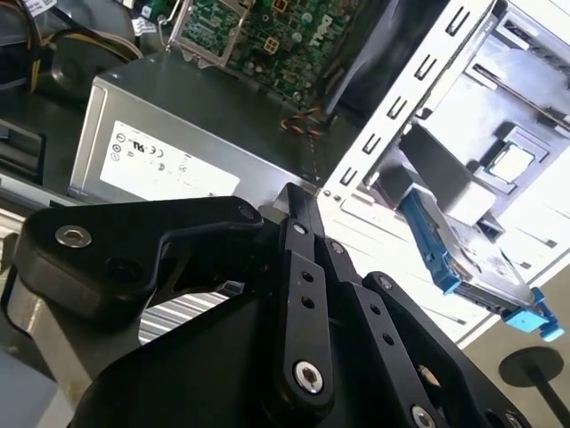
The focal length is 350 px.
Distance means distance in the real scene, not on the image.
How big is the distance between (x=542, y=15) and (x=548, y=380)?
2280 mm

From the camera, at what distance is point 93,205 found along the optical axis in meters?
0.08

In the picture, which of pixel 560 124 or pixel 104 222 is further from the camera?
pixel 560 124

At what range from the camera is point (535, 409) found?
208.9 cm

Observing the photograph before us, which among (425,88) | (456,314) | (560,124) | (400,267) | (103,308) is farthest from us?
(456,314)

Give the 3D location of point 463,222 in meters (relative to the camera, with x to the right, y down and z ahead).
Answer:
(0.127, 0.006, 0.247)

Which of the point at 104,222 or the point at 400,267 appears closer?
the point at 104,222

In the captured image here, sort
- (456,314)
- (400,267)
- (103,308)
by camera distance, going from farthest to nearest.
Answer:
(456,314)
(400,267)
(103,308)

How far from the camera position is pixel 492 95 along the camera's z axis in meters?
0.33

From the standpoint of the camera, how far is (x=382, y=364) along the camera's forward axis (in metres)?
0.07

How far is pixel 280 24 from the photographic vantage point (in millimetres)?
299

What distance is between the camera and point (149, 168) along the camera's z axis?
21.6 cm

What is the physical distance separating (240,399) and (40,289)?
0.04 meters

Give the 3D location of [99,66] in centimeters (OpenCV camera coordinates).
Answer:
(-17.4, -13.8, 32.7)

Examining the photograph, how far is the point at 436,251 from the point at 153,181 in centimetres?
21.9

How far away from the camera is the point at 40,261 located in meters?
0.06

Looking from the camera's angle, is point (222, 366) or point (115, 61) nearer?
point (222, 366)

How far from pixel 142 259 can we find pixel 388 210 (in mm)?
222

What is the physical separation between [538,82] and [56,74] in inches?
17.81

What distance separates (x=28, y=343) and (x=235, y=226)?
0.182ft

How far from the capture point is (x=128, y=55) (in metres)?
0.31

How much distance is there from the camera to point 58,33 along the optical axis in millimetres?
294

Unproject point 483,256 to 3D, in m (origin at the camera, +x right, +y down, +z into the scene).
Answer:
(0.178, 0.038, 0.314)
